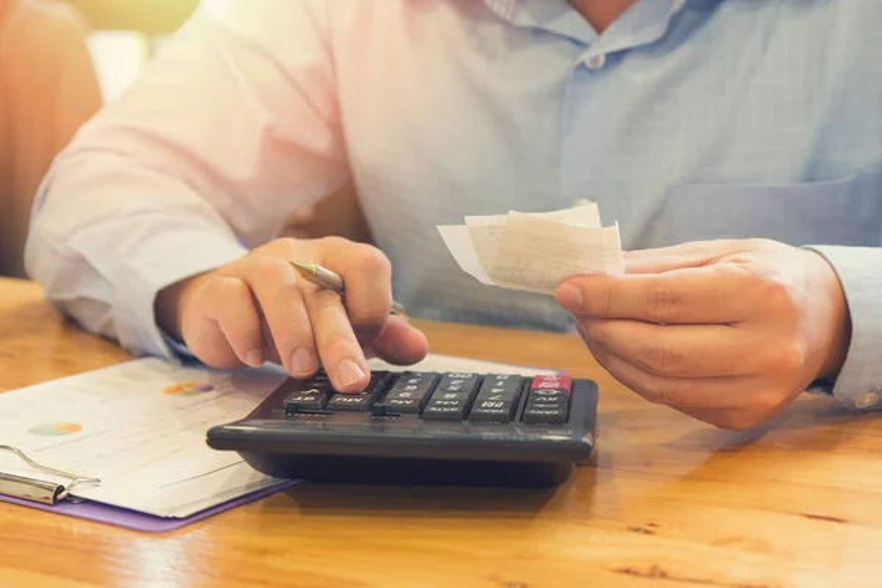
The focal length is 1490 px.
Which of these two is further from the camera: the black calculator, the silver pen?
silver pen

